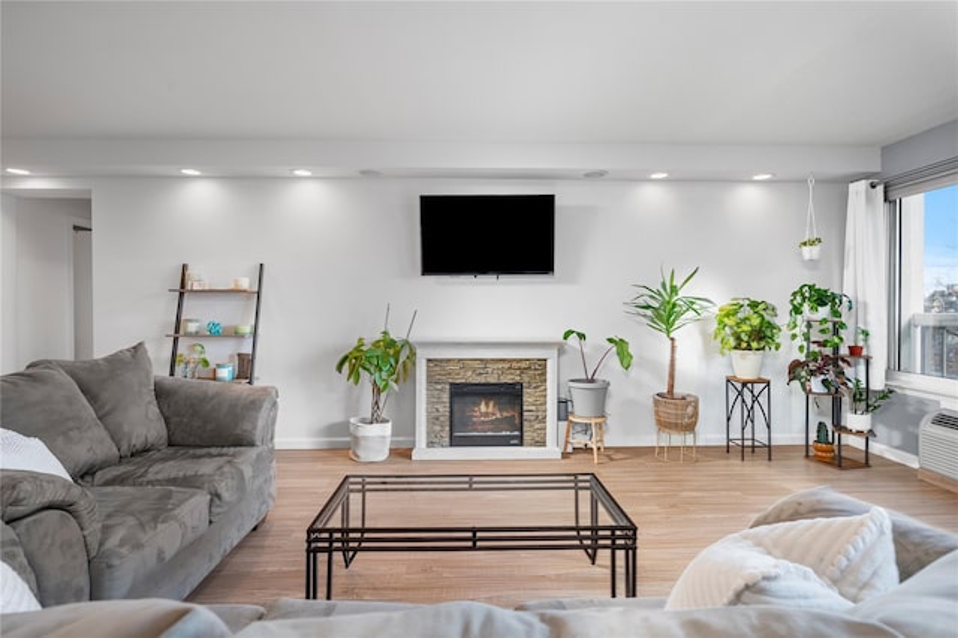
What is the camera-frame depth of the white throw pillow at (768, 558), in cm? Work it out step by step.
Opposite edges: (670, 592), (896, 555)
Real size across the line of sight ≈ 36.8 cm
Apparent size = √((896 − 670)² + (592 − 555)²) = 229 px
Focal length ≈ 520 px
Distance = focal length × real size / apparent size = 520 × 36.8 / 229 = 83.6 cm
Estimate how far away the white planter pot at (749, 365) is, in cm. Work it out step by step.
Opposite edges: (730, 362), (763, 362)
Real size across the line of sight ≈ 27.4 cm
Apparent size = 763 − 730 = 33 px
Distance = focal length × real size / apparent size = 520 × 27.4 / 33 = 431.8 cm
